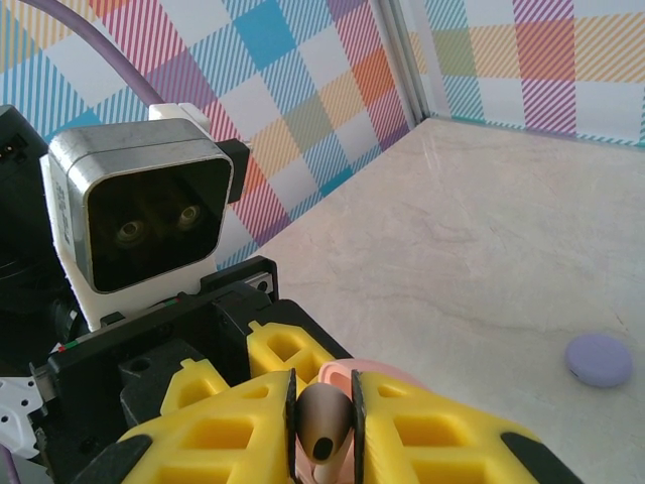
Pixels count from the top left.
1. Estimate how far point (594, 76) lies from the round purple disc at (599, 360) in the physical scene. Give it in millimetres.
Roughly 414 mm.
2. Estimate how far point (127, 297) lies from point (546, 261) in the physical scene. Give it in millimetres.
Roughly 471 mm.
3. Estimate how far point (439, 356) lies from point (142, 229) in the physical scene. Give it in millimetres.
Roughly 398 mm.
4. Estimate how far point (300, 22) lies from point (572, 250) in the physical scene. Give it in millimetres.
Roughly 568 mm.
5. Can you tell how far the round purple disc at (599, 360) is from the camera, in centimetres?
Roughly 35.1 cm.
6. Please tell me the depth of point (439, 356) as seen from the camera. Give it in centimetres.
Roughly 43.7 cm.
